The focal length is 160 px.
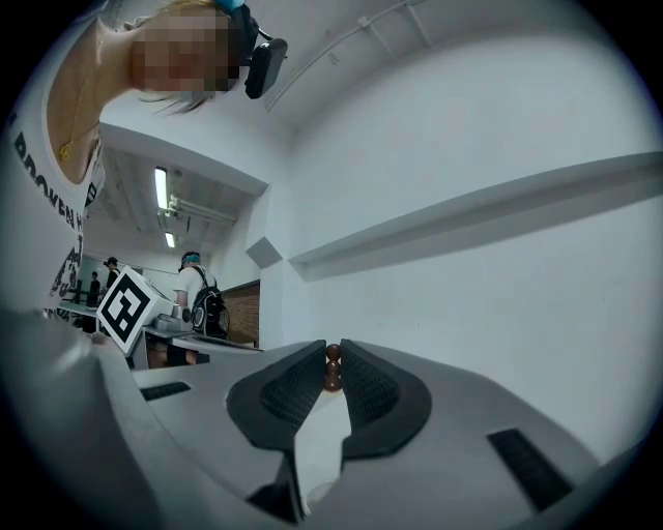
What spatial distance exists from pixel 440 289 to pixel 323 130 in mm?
1551

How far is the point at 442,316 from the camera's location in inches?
21.80

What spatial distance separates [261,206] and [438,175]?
125.7 centimetres

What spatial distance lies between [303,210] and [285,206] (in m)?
0.214

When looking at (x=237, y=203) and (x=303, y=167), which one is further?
(x=237, y=203)

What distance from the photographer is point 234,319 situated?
7.630 ft

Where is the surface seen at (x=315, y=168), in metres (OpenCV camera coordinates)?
(-0.143, -0.746, 1.111)

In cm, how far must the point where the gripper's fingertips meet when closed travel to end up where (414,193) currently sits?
66.8

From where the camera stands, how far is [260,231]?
43.36 inches

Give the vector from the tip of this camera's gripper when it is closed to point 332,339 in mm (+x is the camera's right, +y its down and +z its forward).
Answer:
(-4, 416, 810)

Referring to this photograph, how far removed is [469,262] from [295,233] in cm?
103.2

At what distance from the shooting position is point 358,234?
76.0 centimetres

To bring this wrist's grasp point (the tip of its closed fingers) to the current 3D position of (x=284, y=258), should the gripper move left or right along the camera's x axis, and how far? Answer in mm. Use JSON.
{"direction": "left", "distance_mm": 348}

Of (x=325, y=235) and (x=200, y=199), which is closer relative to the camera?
(x=325, y=235)

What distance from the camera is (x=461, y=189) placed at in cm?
44.5

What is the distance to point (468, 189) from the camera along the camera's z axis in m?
0.426

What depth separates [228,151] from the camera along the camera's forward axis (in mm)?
970

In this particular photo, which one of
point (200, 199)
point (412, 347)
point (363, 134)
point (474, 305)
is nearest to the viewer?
point (474, 305)

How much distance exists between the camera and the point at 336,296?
37.81 inches

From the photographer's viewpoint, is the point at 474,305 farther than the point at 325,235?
No

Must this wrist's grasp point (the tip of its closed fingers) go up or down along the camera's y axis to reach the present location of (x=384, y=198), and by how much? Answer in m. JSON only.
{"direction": "up", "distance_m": 0.350}

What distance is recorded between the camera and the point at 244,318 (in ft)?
6.623

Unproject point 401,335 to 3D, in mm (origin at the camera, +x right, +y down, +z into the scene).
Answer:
(312, 334, 653)

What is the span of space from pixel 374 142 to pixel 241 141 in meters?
1.167

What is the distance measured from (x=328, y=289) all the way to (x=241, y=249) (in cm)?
187.3

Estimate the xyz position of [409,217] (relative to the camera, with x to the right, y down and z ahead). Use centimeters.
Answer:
(32.0, -19.3, 61.0)

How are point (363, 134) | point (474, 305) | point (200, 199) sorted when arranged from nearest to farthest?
point (474, 305)
point (363, 134)
point (200, 199)
